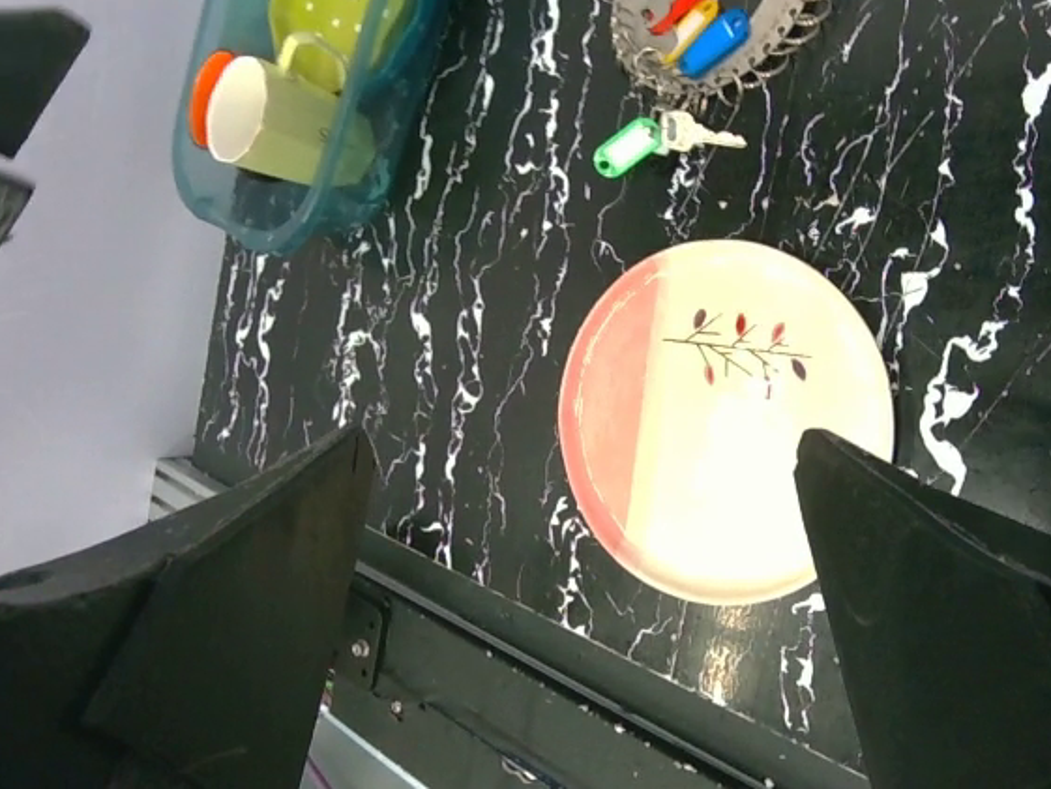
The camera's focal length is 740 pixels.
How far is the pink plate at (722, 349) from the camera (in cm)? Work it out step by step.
True size ≈ 20.7 cm
Edges: (625, 567), (812, 270)
Apparent size = sqrt((812 - 625)^2 + (567 - 270)^2) = 351 px
Depth = focal length * true size / apparent size = 740 * 20.7 / 351 = 43.6 cm
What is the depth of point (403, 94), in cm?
59.9
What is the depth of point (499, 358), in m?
0.537
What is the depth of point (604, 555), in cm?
47.5
